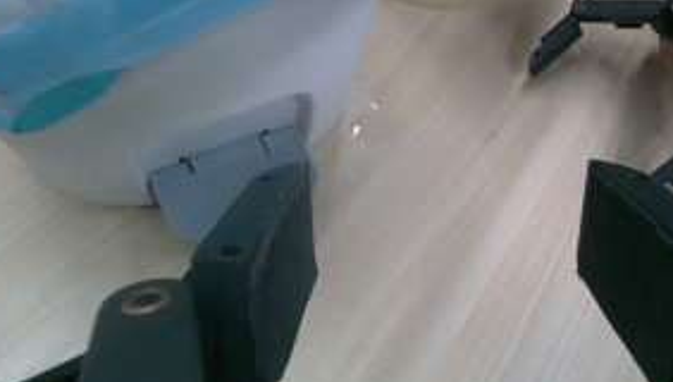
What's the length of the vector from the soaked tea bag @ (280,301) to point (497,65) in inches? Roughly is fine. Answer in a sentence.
I don't see the soaked tea bag anywhere in the frame.
Give the pixel coordinates of the grey pedal.
(227,177)
